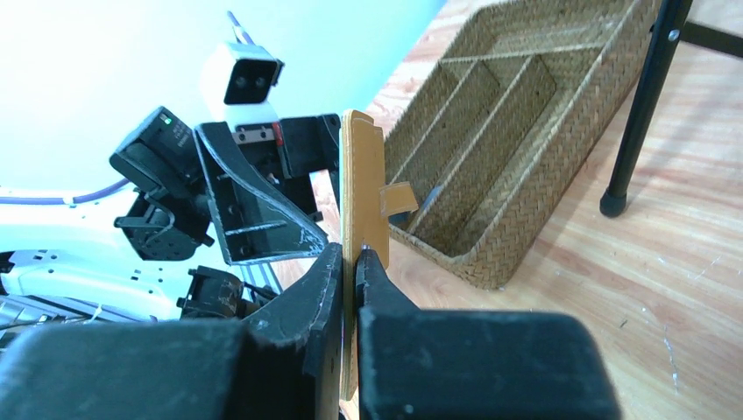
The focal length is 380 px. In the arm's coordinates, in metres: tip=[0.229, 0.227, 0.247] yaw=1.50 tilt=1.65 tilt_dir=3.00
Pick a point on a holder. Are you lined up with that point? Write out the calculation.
Holder: at (361, 175)
Spot straight below the gripper: (571, 405)
Offset right in the image ≈ 0.027 m, ignoring height (the point only appears left of the landing spot because of the viewpoint)
Offset up in the image ≈ 0.004 m
Image right, in the arm's axes = (cos(yaw), sin(yaw)) = (cos(1.50), sin(1.50)) = (0.071, 0.997)
Image up, in the arm's axes = (-sin(yaw), cos(yaw)) = (-0.997, 0.071)
Move = offset right × image right + offset up × image up = 0.027 × (0.071, 0.997) + 0.004 × (-0.997, 0.071) = (-0.002, 0.027) m
Goal = tip + move = (0.229, 0.227) + (-0.002, 0.027) = (0.227, 0.254) m
Distance to move = √((-0.002)² + 0.027²) = 0.027 m
Lined up (within 0.02 m)? 0.027 ≥ 0.02, so no
